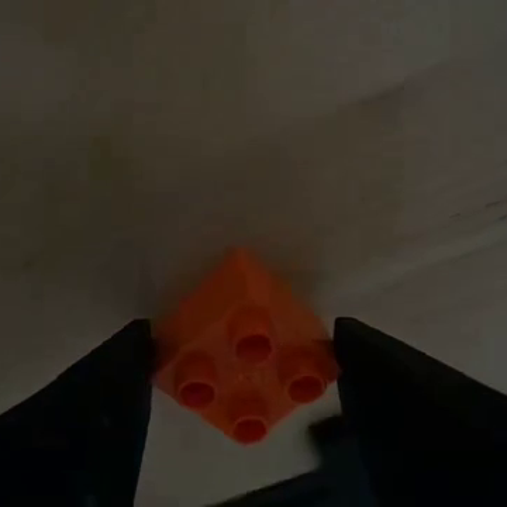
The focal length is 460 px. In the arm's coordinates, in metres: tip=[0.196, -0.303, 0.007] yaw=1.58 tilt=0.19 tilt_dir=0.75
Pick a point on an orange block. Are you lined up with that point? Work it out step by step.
Orange block: pixel (242, 358)
Spot straight below the gripper: (247, 337)
Error right in the image ~ -0.004 m
Error up in the image ~ 0.007 m (measured in the arm's xy plane; from this camera angle, the point appears below the landing spot)
Image right, in the arm's axes = (cos(yaw), sin(yaw)) = (cos(1.58), sin(1.58)) = (-0.009, 1.000)
Image up, in the arm's axes = (-sin(yaw), cos(yaw)) = (-1.000, -0.009)
Move = error right * image right + error up * image up = -0.004 * (-0.009, 1.000) + 0.007 * (-1.000, -0.009) = (-0.007, -0.004) m
Goal = tip + move = (0.196, -0.303) + (-0.007, -0.004) = (0.189, -0.307) m
Length of the move = sqrt((-0.007)**2 + (-0.004)**2) = 0.008 m
Lined up (within 0.02 m)? 0.008 < 0.02, so yes
